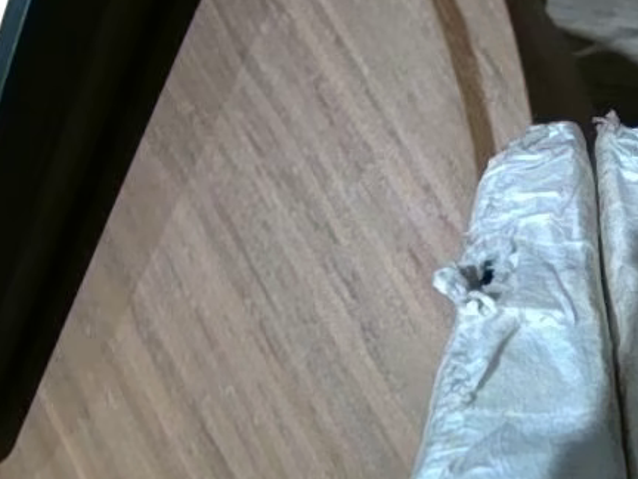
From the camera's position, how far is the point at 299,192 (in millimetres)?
246

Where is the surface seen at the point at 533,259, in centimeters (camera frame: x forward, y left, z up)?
(8.9, -2.1, -0.2)

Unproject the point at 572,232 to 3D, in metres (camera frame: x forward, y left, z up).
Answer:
(0.090, -0.025, 0.001)

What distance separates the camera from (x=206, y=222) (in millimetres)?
256

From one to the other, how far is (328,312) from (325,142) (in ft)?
0.140

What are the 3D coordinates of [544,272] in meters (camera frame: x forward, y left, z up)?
(0.088, -0.021, -0.003)

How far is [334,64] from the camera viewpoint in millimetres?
242

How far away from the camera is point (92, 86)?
0.254 meters

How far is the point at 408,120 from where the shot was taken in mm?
233

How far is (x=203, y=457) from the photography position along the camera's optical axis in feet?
0.844

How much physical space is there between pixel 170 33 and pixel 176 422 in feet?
0.334

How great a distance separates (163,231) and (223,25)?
0.184 ft

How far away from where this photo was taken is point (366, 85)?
238 millimetres

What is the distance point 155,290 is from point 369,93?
0.255 ft

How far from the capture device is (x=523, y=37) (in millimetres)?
218

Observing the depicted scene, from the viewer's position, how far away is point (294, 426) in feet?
0.808

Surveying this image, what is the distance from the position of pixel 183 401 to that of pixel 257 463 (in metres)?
0.026

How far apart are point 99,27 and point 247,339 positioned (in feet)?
0.281
